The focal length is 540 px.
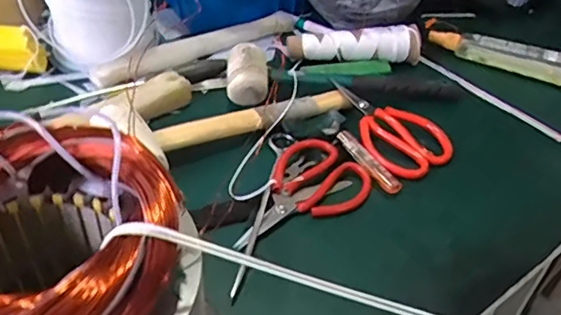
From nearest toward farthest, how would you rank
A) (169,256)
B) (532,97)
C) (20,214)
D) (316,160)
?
(169,256), (20,214), (316,160), (532,97)

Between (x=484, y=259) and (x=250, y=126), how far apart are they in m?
0.267

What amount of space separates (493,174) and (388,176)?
0.145 metres

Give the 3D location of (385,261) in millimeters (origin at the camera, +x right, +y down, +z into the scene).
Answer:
(98, 96, 497)

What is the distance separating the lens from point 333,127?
60.1 centimetres

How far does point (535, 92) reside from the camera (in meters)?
0.715

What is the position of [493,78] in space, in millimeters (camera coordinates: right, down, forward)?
(287, -106, 721)

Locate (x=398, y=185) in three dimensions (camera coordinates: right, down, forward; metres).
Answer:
(0.117, 0.028, 0.533)

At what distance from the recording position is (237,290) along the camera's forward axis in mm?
441

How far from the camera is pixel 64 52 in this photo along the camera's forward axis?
2.166 feet

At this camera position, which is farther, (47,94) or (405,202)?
(47,94)

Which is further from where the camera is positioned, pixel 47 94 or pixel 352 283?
pixel 47 94

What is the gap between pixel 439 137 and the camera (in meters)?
0.597

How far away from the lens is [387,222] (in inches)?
20.58

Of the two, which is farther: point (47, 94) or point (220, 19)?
point (220, 19)

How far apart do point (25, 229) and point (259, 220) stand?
214mm

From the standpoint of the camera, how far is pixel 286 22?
773 mm

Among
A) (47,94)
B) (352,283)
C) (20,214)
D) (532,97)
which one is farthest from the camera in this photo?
(532,97)

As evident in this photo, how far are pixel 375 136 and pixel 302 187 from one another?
0.369 ft

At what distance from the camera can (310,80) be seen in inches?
25.01

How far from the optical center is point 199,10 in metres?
0.732

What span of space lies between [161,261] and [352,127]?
38.7cm

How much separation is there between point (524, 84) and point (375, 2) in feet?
0.766
